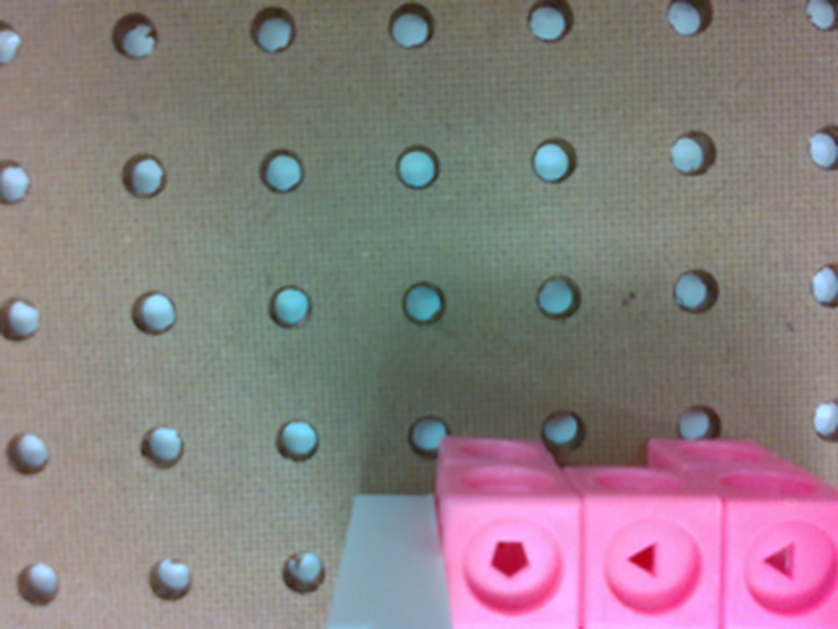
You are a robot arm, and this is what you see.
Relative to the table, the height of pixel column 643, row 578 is 4.0cm.
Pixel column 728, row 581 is 4.0cm above the table.
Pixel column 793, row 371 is 0.0cm above the table.
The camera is 15.0cm above the table.
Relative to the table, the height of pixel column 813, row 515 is 3.9cm.
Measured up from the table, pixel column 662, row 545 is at 4.0cm.
